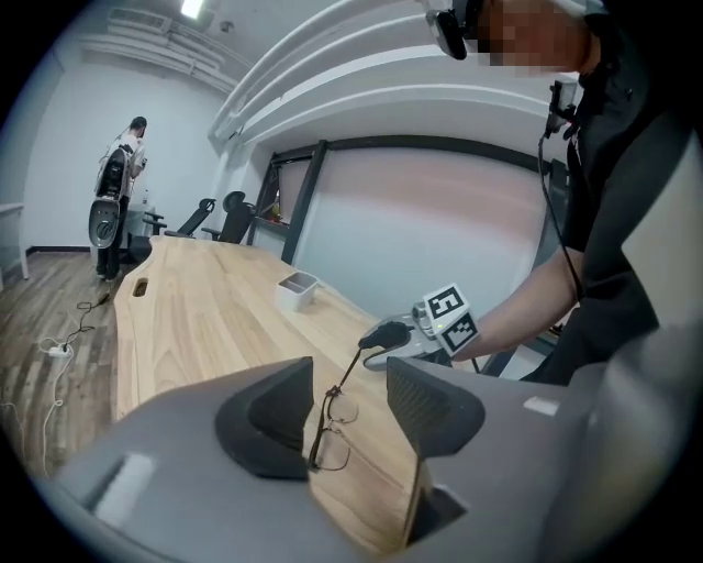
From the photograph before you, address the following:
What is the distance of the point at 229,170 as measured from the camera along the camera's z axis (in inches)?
75.22

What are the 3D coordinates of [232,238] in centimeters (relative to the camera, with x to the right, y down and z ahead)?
(-92.0, -31.6, 111.1)

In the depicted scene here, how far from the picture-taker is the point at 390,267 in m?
1.033

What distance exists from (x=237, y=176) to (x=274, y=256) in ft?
5.684

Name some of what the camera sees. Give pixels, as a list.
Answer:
- person (137, 152)
- glasses (326, 430)

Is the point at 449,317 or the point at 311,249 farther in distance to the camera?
the point at 311,249

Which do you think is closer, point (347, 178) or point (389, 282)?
point (389, 282)

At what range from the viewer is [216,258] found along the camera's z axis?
0.651 meters

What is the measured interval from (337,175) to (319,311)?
1240mm

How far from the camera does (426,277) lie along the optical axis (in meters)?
0.906

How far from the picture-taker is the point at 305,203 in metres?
1.418

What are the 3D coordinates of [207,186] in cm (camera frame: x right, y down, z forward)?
(-235.2, -151.4, 199.2)

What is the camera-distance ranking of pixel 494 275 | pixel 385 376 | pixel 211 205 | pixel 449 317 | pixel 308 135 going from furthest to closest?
pixel 211 205 → pixel 308 135 → pixel 494 275 → pixel 385 376 → pixel 449 317

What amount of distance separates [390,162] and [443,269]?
2.718 feet

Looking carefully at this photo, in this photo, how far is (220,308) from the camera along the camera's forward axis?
13.91 inches

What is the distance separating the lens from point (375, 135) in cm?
102.0

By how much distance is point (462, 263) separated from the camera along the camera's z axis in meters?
0.795

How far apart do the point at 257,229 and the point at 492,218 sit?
8.072 ft
